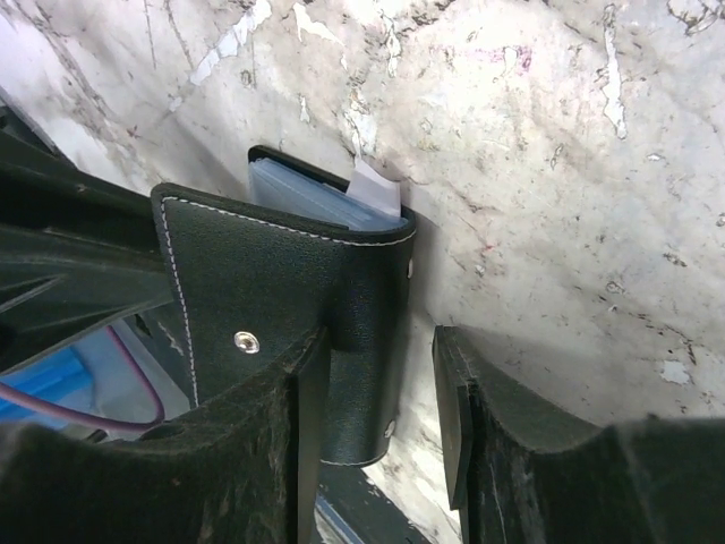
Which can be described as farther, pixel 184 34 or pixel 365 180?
pixel 184 34

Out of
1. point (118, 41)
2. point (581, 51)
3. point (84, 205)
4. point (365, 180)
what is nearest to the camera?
point (581, 51)

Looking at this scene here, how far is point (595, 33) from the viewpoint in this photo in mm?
88

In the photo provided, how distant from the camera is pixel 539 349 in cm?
12.7

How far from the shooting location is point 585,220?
10.4 cm

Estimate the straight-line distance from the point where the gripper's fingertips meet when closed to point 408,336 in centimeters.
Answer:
1.8

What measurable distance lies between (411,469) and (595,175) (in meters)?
0.15

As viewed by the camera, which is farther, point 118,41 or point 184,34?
point 118,41

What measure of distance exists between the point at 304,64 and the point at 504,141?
7.0 centimetres

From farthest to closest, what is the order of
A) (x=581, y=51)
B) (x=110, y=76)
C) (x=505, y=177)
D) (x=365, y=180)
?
(x=110, y=76)
(x=365, y=180)
(x=505, y=177)
(x=581, y=51)

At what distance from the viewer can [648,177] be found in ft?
0.30

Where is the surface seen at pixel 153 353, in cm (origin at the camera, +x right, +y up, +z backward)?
(-16.1, -6.3, -39.5)

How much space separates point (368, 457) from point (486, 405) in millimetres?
110

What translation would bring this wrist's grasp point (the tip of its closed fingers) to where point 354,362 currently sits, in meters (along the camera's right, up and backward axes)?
(-0.009, -0.009, -0.006)

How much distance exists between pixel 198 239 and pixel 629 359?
0.390 ft

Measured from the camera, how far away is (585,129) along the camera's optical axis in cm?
9.6

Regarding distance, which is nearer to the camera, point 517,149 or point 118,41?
point 517,149

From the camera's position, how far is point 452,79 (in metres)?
0.11

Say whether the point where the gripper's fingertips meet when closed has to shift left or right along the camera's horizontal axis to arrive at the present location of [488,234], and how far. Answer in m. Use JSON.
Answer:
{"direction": "right", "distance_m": 0.026}

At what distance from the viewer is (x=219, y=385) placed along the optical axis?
0.18 m

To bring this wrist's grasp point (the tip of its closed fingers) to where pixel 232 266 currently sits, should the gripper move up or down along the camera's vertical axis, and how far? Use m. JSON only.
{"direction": "up", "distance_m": 0.021}

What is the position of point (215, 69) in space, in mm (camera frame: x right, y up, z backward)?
(-53, 73, -183)

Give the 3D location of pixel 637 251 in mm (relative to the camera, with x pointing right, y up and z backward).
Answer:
(58, 4, -98)

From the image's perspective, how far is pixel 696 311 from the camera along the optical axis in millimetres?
94

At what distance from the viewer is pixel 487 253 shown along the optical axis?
12.7cm

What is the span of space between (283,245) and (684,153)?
0.10m

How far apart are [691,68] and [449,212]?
0.211 ft
